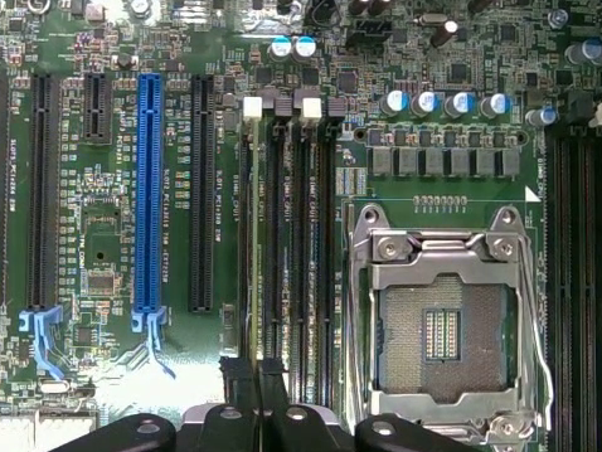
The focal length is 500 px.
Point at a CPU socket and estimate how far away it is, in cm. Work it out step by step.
Position in the image: (445, 327)
Opposite edges: (345, 331), (539, 334)
Size in the image = √((539 - 345)² + (334 - 331)²) = 194 px
Actual size ≈ 7.8 cm
Depth = focal length × actual size / size in the image = 500 × 7.8 / 194 = 20.1 cm
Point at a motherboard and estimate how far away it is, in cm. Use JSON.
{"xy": [153, 178], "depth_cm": 19.3}
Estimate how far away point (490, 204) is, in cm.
20.0
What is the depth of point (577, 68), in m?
0.204
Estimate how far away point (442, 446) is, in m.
0.090
